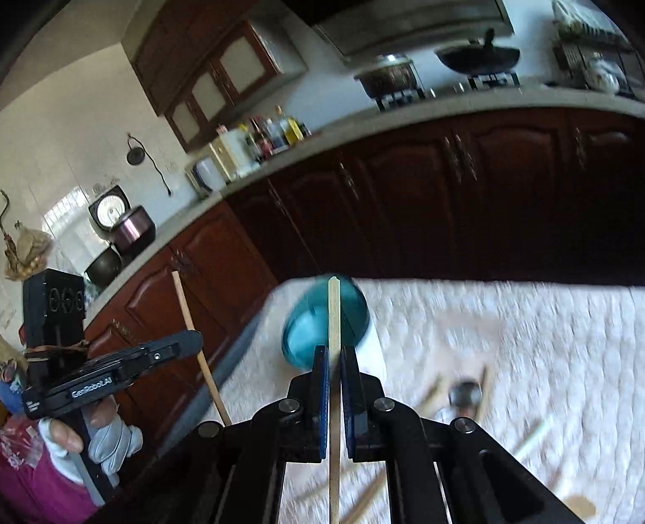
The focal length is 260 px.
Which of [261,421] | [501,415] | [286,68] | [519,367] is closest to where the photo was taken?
[261,421]

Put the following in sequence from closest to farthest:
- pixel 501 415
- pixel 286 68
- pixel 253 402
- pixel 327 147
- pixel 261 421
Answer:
1. pixel 261 421
2. pixel 501 415
3. pixel 253 402
4. pixel 327 147
5. pixel 286 68

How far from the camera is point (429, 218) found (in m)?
0.872

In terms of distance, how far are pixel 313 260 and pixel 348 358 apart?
1243 millimetres

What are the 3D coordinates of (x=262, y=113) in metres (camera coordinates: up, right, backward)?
(1.002, -0.396, -1.498)

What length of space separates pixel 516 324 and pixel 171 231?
1329 millimetres

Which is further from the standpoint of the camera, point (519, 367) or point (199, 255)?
point (199, 255)

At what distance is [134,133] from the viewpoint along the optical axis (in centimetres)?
132.1

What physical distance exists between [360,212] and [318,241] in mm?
293

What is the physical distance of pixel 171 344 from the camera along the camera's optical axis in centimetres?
16.2

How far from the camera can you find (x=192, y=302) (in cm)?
118.7

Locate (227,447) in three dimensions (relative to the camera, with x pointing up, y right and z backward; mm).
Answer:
(-52, -28, -57)

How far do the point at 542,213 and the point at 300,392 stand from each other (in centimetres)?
91.7

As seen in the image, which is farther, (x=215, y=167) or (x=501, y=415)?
(x=215, y=167)

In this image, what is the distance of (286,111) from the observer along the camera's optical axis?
1.422 m

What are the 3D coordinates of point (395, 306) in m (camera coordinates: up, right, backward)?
(-0.068, 0.113, -0.383)

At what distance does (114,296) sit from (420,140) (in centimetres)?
134.2

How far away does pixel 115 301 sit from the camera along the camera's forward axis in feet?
2.880

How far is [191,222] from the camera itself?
120.5 cm

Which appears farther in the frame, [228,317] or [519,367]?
[228,317]

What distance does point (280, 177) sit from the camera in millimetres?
1081

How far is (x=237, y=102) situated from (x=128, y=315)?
1235mm

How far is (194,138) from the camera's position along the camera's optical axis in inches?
60.03
